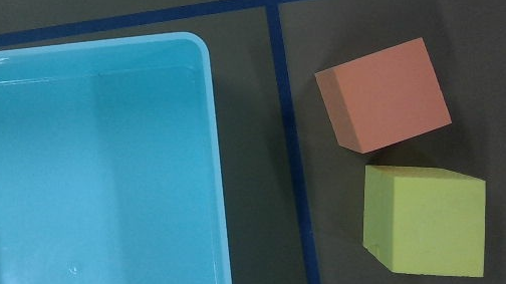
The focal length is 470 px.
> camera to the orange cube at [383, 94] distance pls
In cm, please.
The orange cube at [383, 94] sits 31.4 centimeters from the camera.
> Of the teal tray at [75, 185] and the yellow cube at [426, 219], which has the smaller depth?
Between the yellow cube at [426, 219] and the teal tray at [75, 185], the nearer to the camera turns out to be the yellow cube.
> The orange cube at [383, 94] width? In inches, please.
The real width of the orange cube at [383, 94] is roughly 3.1 inches.
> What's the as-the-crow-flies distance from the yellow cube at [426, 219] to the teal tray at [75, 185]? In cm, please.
The yellow cube at [426, 219] and the teal tray at [75, 185] sit about 25.8 centimeters from each other.
